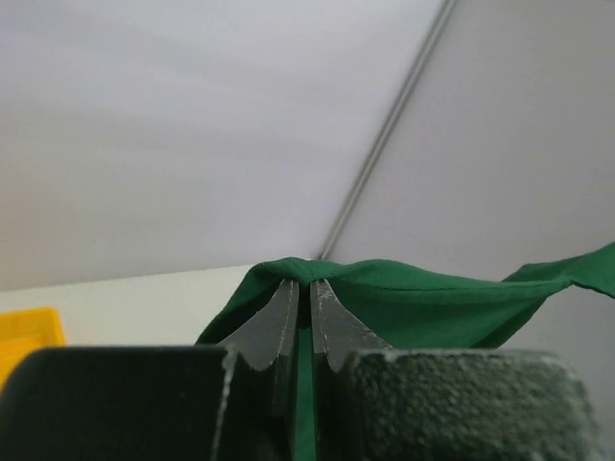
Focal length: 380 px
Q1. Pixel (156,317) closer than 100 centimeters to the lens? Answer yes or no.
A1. yes

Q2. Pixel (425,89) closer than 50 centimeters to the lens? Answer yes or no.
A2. no

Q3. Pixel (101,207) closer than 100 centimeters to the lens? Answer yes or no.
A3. yes

